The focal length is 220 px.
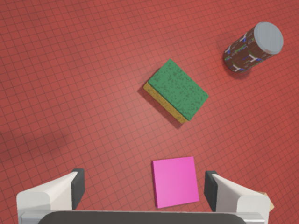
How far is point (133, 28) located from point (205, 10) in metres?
0.206

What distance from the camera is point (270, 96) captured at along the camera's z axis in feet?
1.865

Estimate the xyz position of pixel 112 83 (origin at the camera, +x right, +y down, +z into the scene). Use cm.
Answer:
(-7.6, -5.9, 45.6)

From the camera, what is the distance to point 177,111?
0.449 metres

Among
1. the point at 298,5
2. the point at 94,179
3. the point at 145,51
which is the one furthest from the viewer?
the point at 298,5

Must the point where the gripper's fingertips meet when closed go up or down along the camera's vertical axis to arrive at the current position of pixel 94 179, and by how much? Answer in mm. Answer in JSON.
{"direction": "down", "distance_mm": 77}

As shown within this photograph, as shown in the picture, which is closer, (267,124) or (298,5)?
(267,124)

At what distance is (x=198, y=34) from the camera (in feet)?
1.789

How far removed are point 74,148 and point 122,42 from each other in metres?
0.242

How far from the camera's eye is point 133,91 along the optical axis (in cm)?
46.5

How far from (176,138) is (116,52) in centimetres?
22.0

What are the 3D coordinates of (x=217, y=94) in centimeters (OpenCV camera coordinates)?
(16.0, -4.1, 52.4)

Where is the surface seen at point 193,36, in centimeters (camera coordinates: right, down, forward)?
(10.8, -18.2, 54.0)

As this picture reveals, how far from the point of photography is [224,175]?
484 millimetres

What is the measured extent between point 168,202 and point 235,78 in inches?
13.07

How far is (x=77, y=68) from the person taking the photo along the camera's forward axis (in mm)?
442

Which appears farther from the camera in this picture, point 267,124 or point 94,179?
point 267,124

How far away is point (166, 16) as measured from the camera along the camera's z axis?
1.736ft

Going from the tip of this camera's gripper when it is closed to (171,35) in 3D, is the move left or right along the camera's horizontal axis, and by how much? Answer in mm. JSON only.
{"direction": "right", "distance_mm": 54}

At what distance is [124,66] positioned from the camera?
1.548ft

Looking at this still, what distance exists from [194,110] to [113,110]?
163 mm

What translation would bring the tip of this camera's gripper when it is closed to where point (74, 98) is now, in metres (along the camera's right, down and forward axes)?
(-0.141, -0.073, 0.279)

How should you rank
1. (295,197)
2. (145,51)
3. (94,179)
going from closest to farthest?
(94,179)
(145,51)
(295,197)

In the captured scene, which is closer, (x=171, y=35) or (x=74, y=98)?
(x=74, y=98)

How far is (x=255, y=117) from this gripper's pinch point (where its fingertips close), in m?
0.471

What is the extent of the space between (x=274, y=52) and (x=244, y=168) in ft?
0.841

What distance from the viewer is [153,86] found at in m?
0.437
